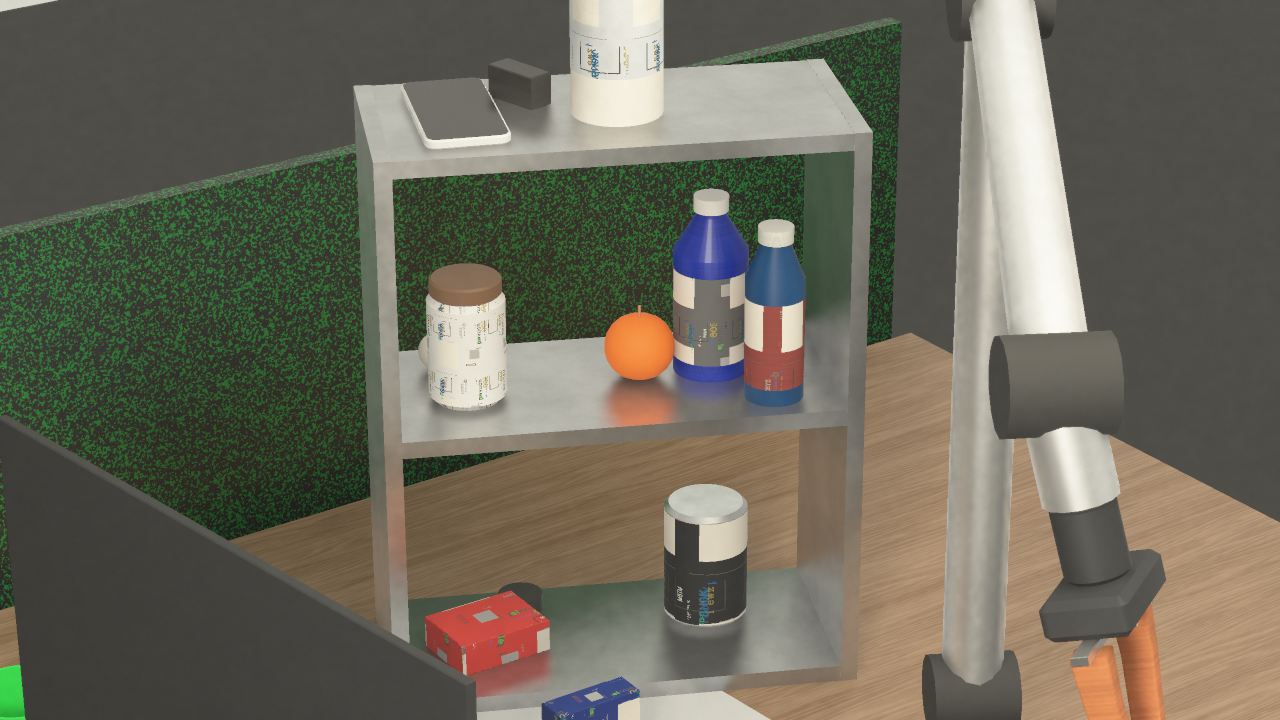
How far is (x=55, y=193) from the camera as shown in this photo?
6.166 meters

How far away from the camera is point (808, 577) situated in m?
2.882

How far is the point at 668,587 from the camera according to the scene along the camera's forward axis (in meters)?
2.832

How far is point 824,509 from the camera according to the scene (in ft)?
9.156

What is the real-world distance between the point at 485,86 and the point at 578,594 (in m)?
0.505

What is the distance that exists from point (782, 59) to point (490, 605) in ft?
2.490

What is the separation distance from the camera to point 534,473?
3.147 m

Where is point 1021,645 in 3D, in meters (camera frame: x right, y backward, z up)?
(0.339, -2.832, -0.253)

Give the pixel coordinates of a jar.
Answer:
(466,337)

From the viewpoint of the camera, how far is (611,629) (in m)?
2.829

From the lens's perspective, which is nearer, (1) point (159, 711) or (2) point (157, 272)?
(1) point (159, 711)

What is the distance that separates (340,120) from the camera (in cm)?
653.6

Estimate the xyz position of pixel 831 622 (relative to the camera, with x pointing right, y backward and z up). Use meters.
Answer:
(0.168, -2.795, -0.230)

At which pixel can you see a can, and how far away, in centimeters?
[705, 555], 279.5 centimeters

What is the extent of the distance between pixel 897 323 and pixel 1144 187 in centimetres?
83.8

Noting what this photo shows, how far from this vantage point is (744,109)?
8.593 ft

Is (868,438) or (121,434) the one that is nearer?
(121,434)

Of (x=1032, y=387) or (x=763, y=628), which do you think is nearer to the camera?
(x=1032, y=387)

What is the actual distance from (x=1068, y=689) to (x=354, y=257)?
31.60 inches
